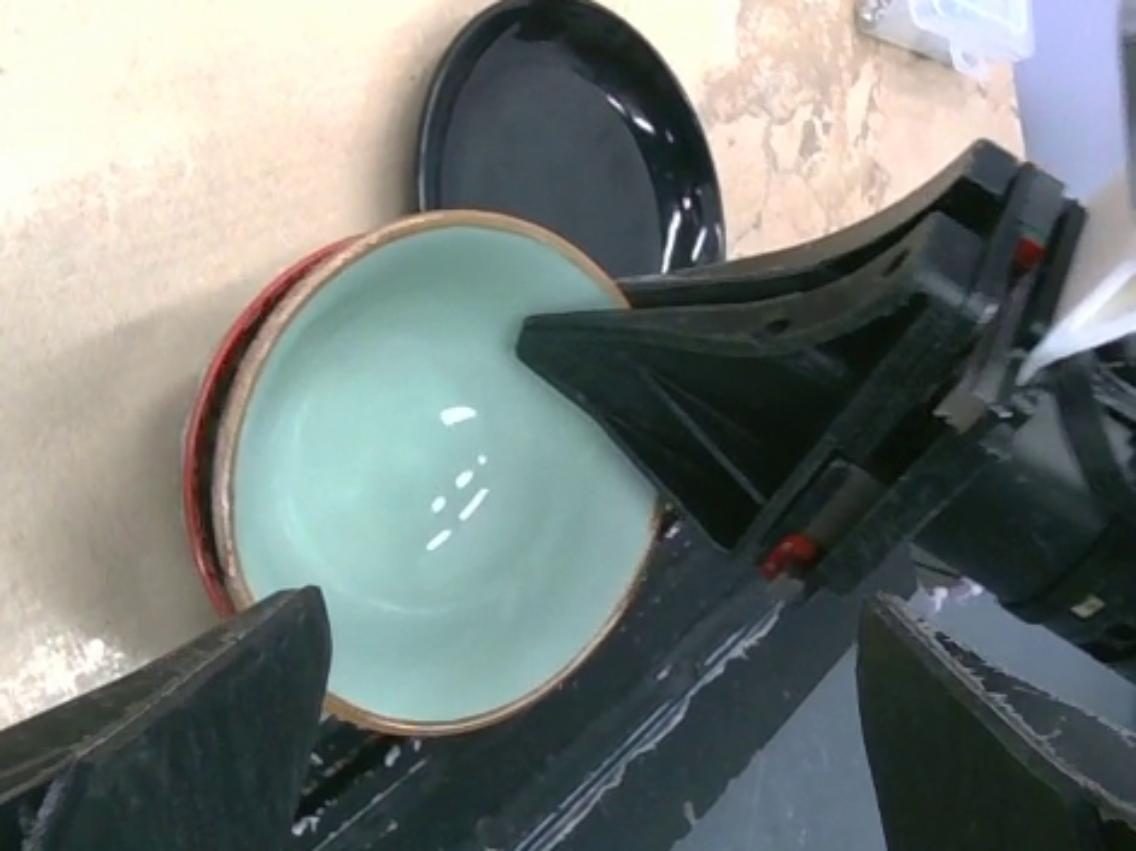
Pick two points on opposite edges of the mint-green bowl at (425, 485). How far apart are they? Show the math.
Actual span: about 12.1 cm
Edges: (388, 227), (470, 729)
Span in pixels = sqrt((470 - 388)^2 + (729 - 227)^2) = 509 px
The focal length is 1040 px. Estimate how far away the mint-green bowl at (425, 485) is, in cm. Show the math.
Distance = focal length * actual span / span in pixels = 1040 * 12.1 / 509 = 24.7 cm
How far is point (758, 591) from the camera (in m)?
0.453
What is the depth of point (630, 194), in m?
0.392
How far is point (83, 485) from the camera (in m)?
0.250
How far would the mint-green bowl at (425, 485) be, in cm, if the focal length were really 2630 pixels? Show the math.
Distance = focal length * actual span / span in pixels = 2630 * 12.1 / 509 = 62.5 cm
